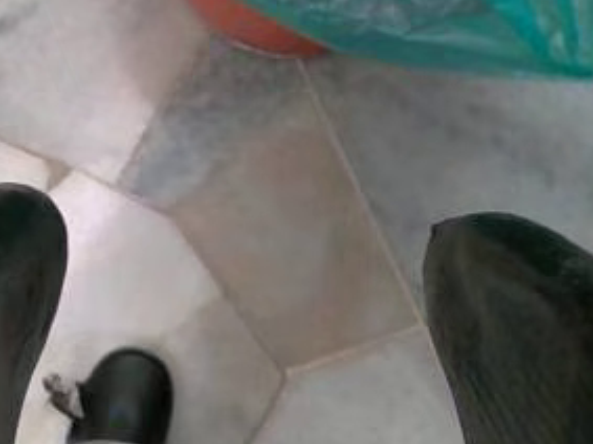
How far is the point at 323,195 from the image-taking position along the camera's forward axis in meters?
0.668

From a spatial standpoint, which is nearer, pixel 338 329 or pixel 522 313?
pixel 522 313

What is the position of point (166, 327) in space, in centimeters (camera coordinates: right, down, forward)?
(-10.2, 8.1, 64.2)

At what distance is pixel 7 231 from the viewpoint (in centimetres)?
8.1

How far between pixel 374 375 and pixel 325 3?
359 millimetres

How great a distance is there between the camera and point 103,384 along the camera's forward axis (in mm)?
608

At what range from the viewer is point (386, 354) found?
0.673 metres

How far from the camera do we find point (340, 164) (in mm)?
671

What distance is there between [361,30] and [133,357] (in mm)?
332

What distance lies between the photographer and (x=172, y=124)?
0.646 metres

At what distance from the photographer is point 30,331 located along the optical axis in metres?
0.086

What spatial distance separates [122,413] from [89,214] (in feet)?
0.496

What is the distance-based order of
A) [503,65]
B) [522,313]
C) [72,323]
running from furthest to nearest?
1. [72,323]
2. [503,65]
3. [522,313]

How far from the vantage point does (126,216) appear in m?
0.637

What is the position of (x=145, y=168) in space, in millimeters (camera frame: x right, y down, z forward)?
(-119, -41, 641)

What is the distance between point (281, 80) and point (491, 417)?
0.590 meters

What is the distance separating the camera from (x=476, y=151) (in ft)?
2.277

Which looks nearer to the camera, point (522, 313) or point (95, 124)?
point (522, 313)

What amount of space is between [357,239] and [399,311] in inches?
2.52

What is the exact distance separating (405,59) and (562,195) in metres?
0.340

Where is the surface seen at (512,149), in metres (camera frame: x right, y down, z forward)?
(0.168, -0.058, 0.701)

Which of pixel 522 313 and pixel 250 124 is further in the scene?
pixel 250 124

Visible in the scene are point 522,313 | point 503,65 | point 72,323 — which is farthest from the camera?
point 72,323
